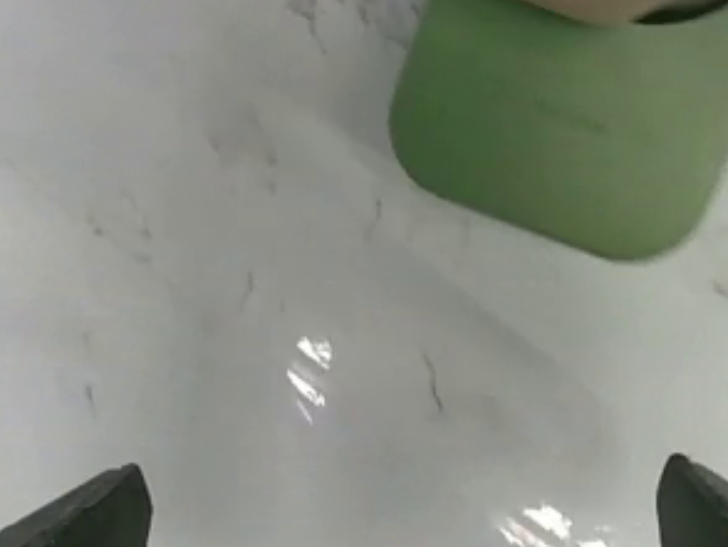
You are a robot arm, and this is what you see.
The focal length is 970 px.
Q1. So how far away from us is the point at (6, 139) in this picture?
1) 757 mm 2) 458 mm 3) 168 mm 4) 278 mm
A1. 3) 168 mm

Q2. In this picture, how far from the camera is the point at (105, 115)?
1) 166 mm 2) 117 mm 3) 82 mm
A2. 1) 166 mm

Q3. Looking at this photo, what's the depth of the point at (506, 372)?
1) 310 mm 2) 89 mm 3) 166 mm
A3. 3) 166 mm

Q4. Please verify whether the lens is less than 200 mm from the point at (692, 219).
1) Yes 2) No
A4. 1) Yes

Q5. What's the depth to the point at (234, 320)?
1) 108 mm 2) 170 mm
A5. 2) 170 mm

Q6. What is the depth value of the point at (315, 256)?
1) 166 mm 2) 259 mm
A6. 1) 166 mm

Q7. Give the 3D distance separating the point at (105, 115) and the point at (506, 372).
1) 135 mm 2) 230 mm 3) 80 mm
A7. 3) 80 mm

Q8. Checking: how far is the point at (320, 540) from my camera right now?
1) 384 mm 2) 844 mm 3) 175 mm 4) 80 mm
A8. 3) 175 mm

